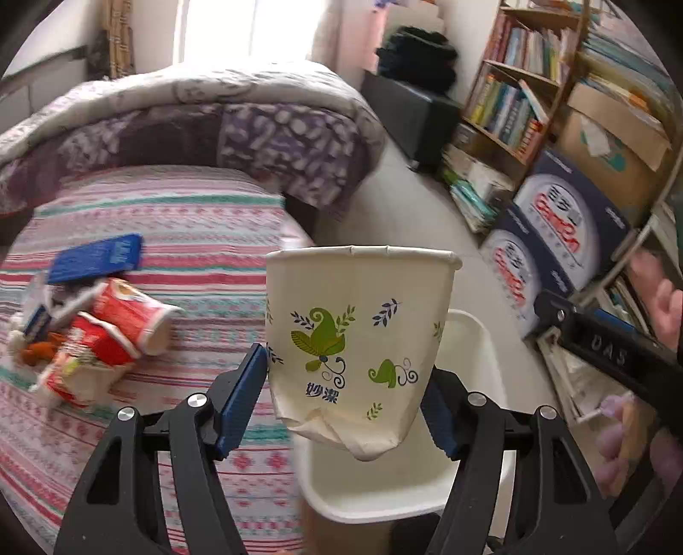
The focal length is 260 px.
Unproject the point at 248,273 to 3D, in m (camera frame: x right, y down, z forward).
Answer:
(-0.098, -0.010, 0.282)

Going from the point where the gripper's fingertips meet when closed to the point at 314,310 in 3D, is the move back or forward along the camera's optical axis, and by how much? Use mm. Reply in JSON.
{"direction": "back", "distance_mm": 35}

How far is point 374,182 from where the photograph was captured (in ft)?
3.335

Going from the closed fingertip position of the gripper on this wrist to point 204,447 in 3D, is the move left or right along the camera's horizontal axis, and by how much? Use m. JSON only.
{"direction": "left", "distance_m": 0.037}

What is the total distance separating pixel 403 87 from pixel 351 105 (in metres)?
0.929

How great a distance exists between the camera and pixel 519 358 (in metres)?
0.593

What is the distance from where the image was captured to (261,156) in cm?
46.1

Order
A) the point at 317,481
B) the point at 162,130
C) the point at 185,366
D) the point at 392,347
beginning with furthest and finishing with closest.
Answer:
the point at 162,130, the point at 185,366, the point at 317,481, the point at 392,347

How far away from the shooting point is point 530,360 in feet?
1.940

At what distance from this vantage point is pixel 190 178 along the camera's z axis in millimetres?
386

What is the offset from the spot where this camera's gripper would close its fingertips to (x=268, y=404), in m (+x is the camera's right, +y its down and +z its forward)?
(-0.057, 0.067, 0.069)

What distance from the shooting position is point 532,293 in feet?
1.962

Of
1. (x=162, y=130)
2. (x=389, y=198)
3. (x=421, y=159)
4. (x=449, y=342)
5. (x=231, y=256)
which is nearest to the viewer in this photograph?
(x=231, y=256)

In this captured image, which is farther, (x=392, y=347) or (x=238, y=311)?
(x=238, y=311)

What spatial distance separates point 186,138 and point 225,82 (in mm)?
171

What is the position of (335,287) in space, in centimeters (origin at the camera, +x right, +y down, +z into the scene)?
(0.0, 0.2, 9.1)

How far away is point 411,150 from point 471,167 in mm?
344

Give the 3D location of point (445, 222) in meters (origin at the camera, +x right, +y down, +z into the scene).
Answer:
(0.420, -0.230, 0.930)

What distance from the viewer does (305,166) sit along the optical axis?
466 mm

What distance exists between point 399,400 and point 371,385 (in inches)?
0.45

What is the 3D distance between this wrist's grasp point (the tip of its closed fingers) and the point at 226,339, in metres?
0.144

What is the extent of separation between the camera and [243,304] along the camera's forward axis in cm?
25.6

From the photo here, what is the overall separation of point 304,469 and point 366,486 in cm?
6.3

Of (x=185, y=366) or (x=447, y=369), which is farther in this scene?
(x=447, y=369)

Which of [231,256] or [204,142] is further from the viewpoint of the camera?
[204,142]

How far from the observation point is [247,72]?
504 millimetres

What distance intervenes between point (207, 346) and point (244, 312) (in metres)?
0.052
